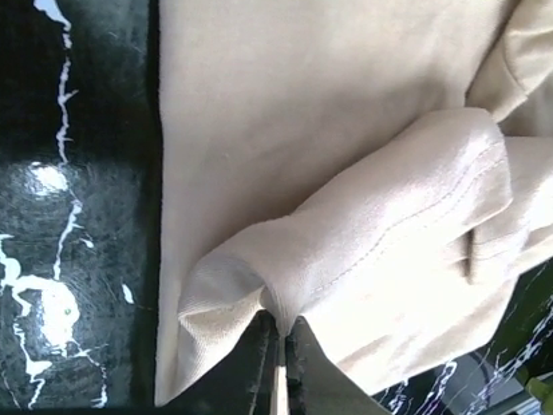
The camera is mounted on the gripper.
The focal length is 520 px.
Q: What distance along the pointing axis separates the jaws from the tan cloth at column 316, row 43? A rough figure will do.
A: Around 2 inches forward.
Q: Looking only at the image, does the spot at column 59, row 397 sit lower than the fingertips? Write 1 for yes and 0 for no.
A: 1.
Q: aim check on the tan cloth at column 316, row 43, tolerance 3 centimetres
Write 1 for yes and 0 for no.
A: 0
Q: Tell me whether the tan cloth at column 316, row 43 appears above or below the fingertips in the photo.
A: In the photo, the tan cloth at column 316, row 43 is above the fingertips.
